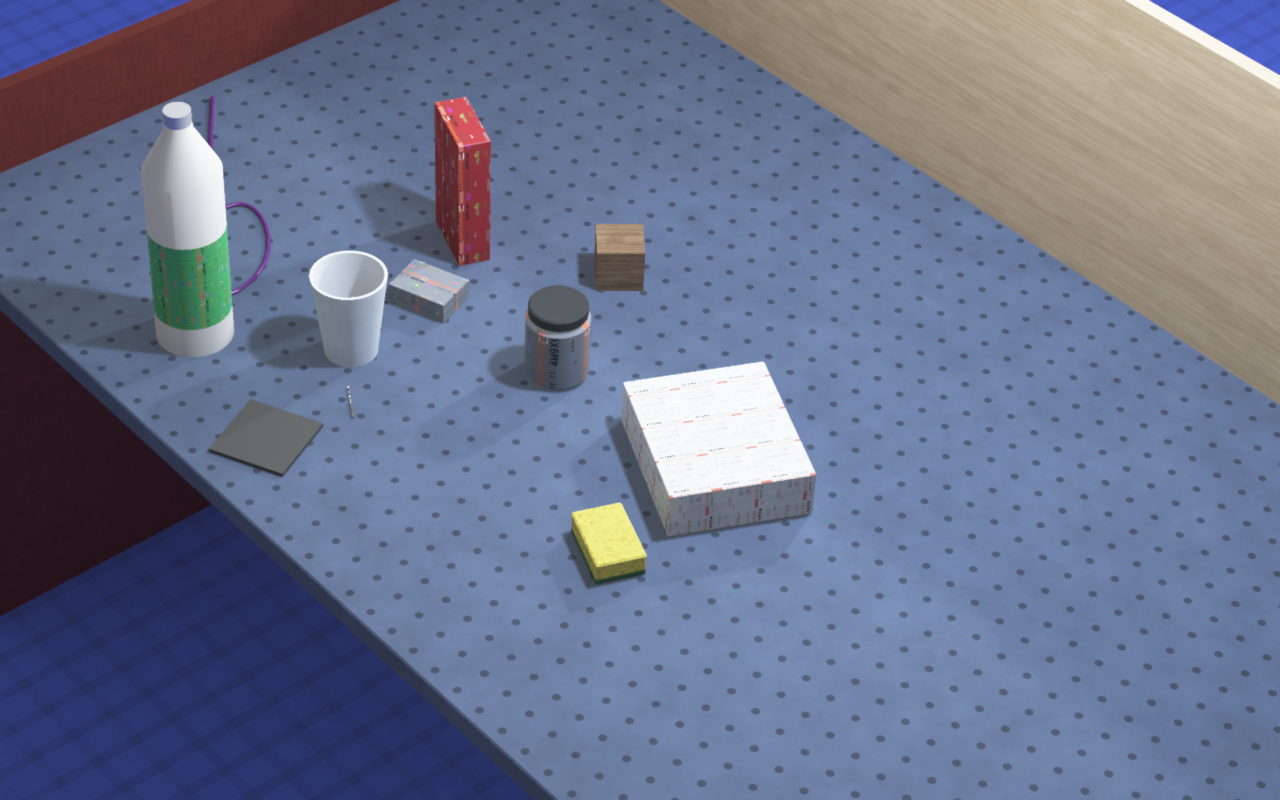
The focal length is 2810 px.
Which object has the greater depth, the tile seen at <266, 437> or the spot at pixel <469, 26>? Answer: Looking at the tile seen at <266, 437> and the spot at pixel <469, 26>, the one further back is the spot at pixel <469, 26>.
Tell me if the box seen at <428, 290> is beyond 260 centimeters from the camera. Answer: yes
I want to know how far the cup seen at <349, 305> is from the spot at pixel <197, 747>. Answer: A string stretched from the cup seen at <349, 305> to the spot at pixel <197, 747> would measure 85 centimeters.
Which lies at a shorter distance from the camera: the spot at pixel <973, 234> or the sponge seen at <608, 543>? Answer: Weighing the spot at pixel <973, 234> against the sponge seen at <608, 543> for camera distance, the nearer is the sponge seen at <608, 543>.
